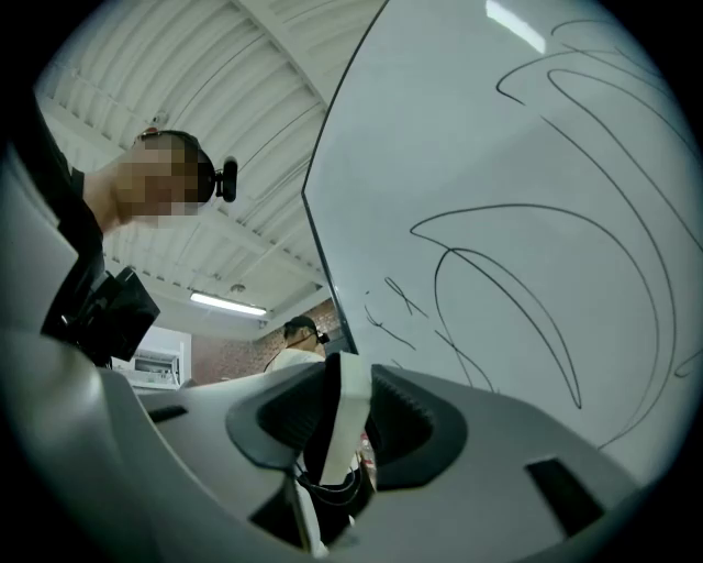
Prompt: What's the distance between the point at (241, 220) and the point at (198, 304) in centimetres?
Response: around 183.1cm

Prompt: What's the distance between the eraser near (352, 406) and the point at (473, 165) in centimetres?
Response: around 18.2cm

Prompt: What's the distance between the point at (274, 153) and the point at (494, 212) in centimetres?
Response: around 174.3cm

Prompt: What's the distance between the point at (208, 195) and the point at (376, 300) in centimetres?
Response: around 41.2cm

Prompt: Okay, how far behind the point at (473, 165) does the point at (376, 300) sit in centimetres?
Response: around 10.8cm

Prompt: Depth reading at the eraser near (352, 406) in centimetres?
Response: around 8.2cm

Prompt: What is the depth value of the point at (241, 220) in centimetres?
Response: around 162.1cm

